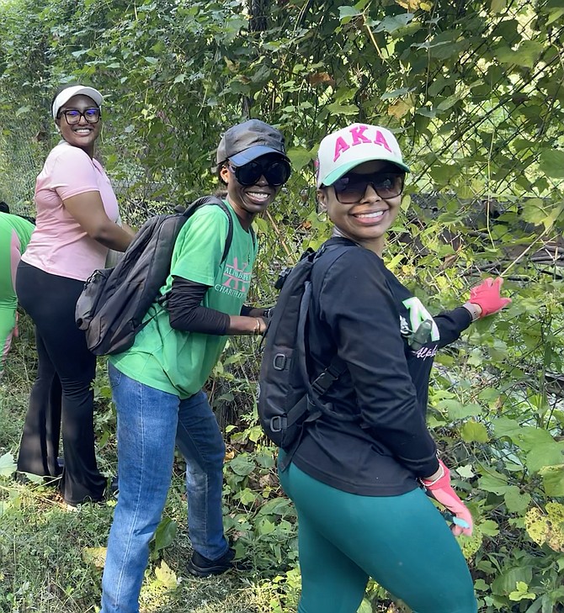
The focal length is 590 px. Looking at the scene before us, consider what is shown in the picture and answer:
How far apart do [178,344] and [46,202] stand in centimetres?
111

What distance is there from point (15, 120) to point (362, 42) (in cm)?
450

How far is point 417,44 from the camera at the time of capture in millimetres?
1656

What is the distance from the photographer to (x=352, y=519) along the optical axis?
1.37m

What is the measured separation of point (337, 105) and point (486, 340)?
919mm

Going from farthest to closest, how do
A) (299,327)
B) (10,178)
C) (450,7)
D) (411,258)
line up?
(10,178)
(411,258)
(450,7)
(299,327)

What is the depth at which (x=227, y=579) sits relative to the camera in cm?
250

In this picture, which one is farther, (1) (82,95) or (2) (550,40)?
(1) (82,95)

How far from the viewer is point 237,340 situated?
301cm

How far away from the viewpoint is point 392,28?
1623mm

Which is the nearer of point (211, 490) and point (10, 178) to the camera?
point (211, 490)

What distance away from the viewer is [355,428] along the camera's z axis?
1398mm

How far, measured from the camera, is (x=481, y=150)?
6.15 feet

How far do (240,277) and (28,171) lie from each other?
4248 millimetres

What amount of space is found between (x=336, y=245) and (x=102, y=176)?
169 cm

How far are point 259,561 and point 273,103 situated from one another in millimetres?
1948

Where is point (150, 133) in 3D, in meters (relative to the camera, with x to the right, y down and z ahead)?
(-0.68, -0.90, 3.06)

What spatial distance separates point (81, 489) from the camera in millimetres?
2904

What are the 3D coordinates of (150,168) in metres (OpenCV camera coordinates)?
(-0.73, -0.77, 3.28)

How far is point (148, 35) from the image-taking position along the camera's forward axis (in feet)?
9.70

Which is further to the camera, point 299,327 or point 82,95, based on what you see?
point 82,95

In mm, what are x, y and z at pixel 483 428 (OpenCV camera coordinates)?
(630, 382, 1850)

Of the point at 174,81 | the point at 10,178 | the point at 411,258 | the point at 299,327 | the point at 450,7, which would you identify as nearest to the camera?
the point at 299,327
